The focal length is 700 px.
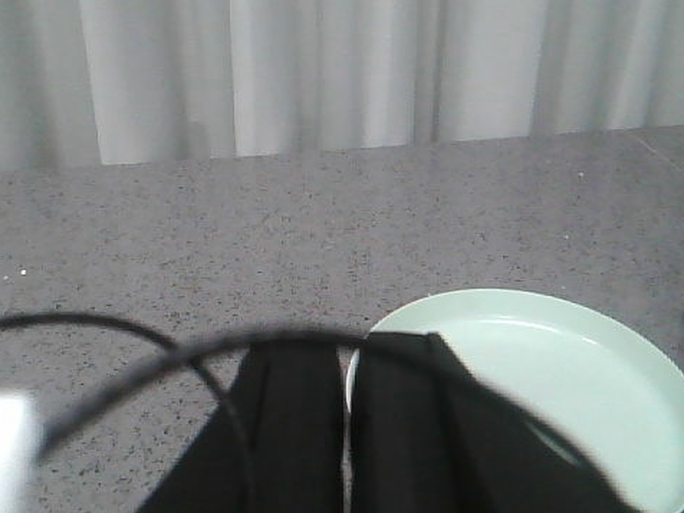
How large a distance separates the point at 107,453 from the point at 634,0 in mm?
620

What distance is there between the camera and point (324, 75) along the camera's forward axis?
689mm

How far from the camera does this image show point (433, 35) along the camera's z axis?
686 millimetres

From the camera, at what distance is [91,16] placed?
59.2 cm

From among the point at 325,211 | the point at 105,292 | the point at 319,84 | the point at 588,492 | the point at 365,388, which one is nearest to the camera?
the point at 588,492

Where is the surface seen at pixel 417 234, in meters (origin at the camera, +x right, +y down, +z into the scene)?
(0.059, -0.017, 0.553)

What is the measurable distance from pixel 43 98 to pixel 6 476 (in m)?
0.418

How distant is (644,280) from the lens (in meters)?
0.498

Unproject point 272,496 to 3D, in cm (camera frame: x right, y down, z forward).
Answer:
(-0.7, 2.5, 7.4)

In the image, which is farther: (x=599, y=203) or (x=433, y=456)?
(x=599, y=203)

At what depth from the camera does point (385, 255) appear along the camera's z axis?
529mm

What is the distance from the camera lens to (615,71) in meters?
0.720

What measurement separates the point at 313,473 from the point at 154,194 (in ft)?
1.862

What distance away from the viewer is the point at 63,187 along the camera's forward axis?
62.7cm

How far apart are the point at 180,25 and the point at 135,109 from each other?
0.089 meters

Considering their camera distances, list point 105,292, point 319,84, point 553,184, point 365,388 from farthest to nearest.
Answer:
point 319,84 > point 553,184 > point 105,292 > point 365,388

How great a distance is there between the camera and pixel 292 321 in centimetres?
46.1

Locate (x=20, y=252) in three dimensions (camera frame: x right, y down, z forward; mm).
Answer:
(-241, -4, 536)

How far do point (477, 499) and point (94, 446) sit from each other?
1.113 feet

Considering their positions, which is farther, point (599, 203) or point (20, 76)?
point (20, 76)

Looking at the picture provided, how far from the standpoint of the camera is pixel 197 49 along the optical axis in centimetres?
66.0

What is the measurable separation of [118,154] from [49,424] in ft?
1.149

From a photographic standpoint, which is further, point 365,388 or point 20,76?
point 20,76
